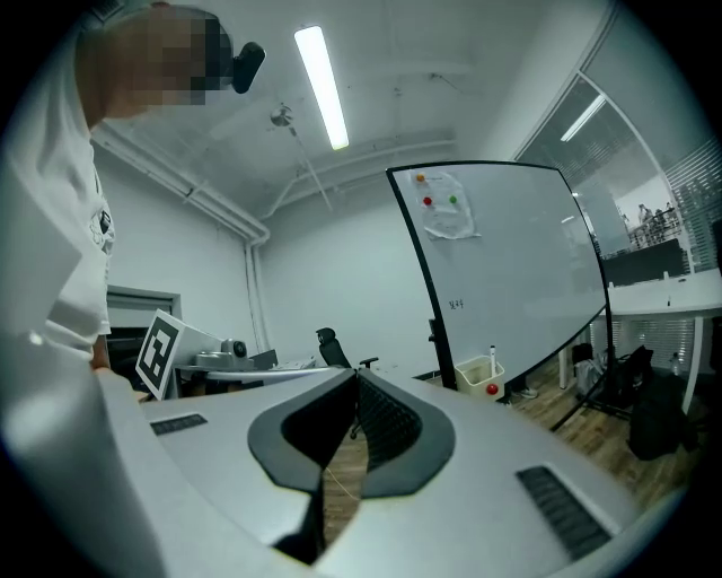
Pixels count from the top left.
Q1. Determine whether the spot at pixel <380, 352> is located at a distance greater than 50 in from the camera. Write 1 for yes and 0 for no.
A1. 1

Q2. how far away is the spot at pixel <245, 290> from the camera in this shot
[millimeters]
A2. about 2251 mm

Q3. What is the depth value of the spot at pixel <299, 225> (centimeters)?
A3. about 266.8 cm

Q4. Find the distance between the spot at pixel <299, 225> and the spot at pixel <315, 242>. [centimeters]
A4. about 44.6 cm

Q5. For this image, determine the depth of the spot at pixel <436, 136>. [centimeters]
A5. about 217.8 cm

